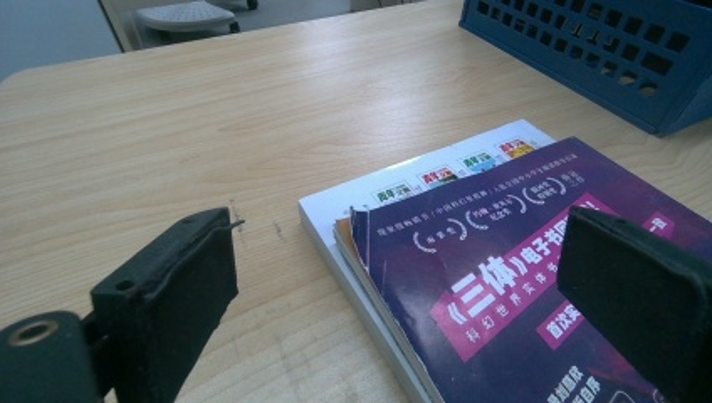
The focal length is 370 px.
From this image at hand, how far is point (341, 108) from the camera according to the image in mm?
313

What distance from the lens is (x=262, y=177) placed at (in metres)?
0.252

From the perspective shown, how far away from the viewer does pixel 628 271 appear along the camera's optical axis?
0.244 feet

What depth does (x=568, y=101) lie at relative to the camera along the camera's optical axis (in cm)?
32.9

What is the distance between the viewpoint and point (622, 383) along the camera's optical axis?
0.138 m

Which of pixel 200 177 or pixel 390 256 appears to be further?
pixel 200 177

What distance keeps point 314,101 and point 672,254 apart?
286 millimetres

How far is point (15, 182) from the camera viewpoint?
0.244m

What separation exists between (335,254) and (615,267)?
126 mm

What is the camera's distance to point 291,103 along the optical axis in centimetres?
31.7

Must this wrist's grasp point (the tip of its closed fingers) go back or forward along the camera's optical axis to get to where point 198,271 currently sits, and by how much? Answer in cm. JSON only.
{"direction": "back", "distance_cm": 4.0}

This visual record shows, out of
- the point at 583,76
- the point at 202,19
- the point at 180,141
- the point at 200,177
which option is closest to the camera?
the point at 200,177

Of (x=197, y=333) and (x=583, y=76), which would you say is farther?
(x=583, y=76)

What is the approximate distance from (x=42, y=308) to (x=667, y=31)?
0.437 m

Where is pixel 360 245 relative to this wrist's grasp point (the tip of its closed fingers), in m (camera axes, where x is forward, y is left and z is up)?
(0.058, 0.008, -0.013)

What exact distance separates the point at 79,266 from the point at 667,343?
250 mm

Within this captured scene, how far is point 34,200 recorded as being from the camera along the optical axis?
23.3cm

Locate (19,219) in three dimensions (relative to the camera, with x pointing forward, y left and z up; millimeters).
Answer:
(223, 208, -11)

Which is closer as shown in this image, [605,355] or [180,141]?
[605,355]

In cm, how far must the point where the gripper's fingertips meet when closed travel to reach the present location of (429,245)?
7.1

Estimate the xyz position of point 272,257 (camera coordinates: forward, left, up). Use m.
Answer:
(0.206, 0.047, -0.032)

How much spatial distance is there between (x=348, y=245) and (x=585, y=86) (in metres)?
0.293

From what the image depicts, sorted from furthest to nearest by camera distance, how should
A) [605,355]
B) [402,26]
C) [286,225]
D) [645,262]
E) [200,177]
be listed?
[402,26], [200,177], [286,225], [605,355], [645,262]

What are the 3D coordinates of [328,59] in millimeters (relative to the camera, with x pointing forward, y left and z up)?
(375, 29, 147)

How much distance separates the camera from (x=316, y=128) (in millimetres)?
292

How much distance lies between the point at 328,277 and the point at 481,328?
0.271 ft

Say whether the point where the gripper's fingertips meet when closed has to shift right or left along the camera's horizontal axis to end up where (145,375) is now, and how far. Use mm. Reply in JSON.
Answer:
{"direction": "left", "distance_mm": 43}
